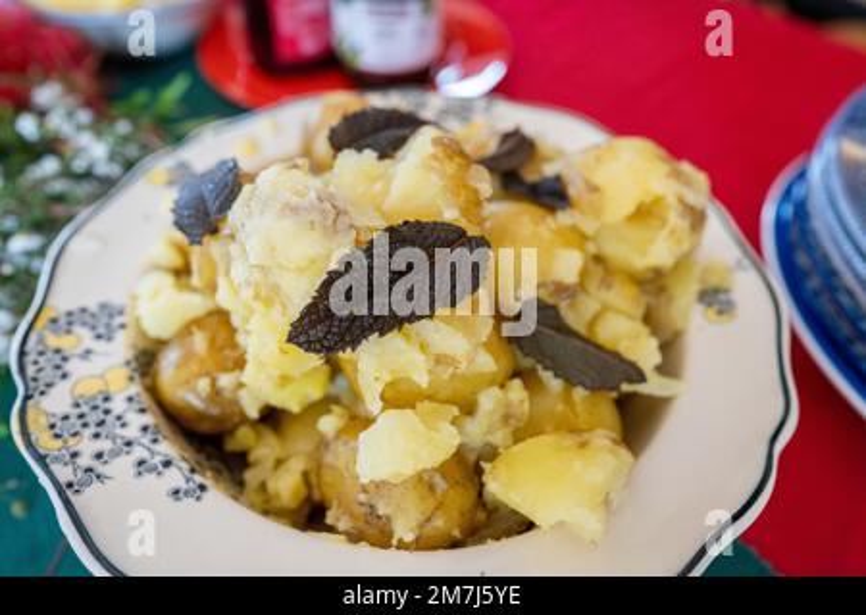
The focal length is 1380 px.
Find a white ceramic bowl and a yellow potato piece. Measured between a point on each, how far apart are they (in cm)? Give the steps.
White ceramic bowl: pixel (226, 535), depth ≈ 41.3 cm
Yellow potato piece: pixel (560, 479), depth ≈ 40.5 cm
Offset across the image ≈ 10.1 cm
Depth offset = 41.3 - 40.5 = 0.8 cm
Straight-line distance = √(offset across the image² + depth offset²) = √(10.1² + 0.8²) = 10.1 cm
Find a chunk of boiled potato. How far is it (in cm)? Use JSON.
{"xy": [430, 364], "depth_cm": 40.6}
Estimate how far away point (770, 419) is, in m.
0.45
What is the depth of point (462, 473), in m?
0.43
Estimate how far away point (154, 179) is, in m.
0.54
